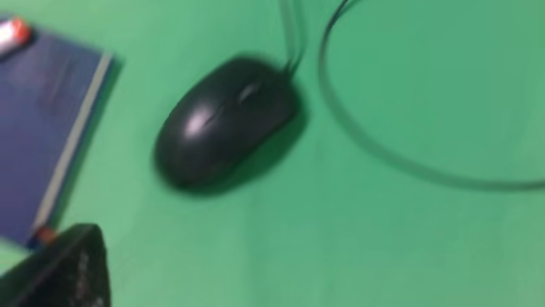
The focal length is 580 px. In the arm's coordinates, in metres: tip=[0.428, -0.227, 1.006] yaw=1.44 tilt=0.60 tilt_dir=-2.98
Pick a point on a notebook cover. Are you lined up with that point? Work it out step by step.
Notebook cover: at (52, 80)
Where the gripper would land if it went straight down: (389, 215)
Offset right in the image ~ -0.241 m
Offset up in the image ~ 0.097 m
Image right, in the arm's axes = (cos(yaw), sin(yaw)) = (cos(1.44), sin(1.44)) = (0.130, 0.991)
Image up, in the arm's axes = (-sin(yaw), cos(yaw)) = (-0.991, 0.130)
Move = offset right * image right + offset up * image up = -0.241 * (0.130, 0.991) + 0.097 * (-0.991, 0.130) = (-0.127, -0.226) m
New position = tip + move = (0.428, -0.227) + (-0.127, -0.226) = (0.301, -0.453) m
Length of the move = sqrt((-0.127)**2 + (-0.226)**2) = 0.259 m
Lined up (within 0.02 m)? 0.259 >= 0.02, so no
